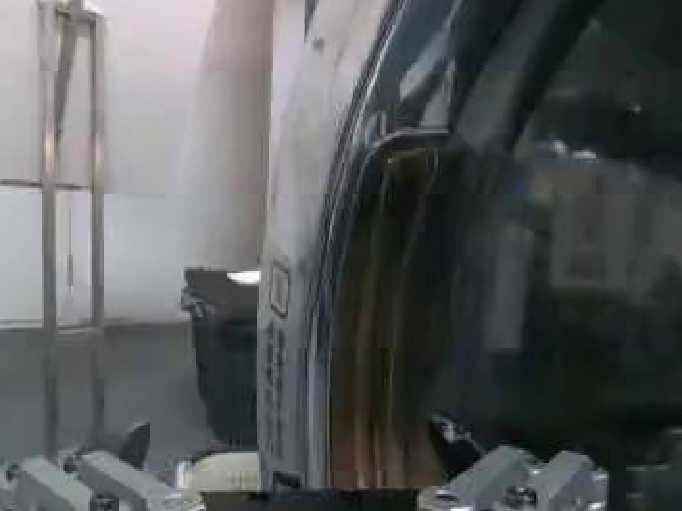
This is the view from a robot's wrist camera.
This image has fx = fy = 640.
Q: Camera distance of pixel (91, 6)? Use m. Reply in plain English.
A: The range from the camera to pixel (91, 6) is 1.36 meters.
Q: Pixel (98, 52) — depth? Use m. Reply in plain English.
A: Looking through the camera, pixel (98, 52) is about 1.39 meters away.
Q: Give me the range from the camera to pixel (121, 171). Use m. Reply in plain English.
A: The depth at pixel (121, 171) is 1.48 meters.
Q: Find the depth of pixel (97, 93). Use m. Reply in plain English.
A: Looking through the camera, pixel (97, 93) is about 1.40 meters away.
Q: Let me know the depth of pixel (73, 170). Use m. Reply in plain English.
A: Relative to the camera, pixel (73, 170) sits at a depth of 1.40 meters.
